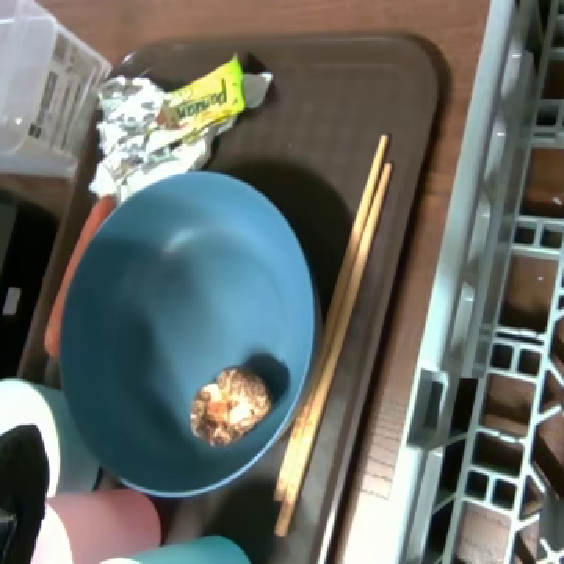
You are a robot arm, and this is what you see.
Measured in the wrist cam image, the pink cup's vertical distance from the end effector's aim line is 193 millimeters down.
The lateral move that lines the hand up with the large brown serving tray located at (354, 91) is 24 millimeters to the right.
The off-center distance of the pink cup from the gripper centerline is 133 millimeters to the left.
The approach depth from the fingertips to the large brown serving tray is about 299 millimeters.
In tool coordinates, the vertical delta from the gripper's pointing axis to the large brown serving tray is 44 millimeters up.
